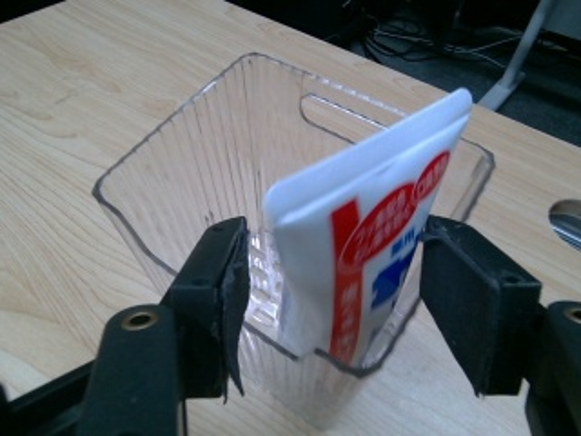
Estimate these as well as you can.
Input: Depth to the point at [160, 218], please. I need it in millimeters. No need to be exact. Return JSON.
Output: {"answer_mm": 171}
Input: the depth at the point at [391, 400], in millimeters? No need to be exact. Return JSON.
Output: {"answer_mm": 193}
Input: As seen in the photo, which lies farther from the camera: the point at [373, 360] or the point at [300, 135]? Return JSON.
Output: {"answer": "point at [300, 135]"}
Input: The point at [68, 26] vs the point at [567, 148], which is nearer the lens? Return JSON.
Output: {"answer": "point at [567, 148]"}
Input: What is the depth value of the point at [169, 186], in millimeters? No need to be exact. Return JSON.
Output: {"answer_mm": 168}
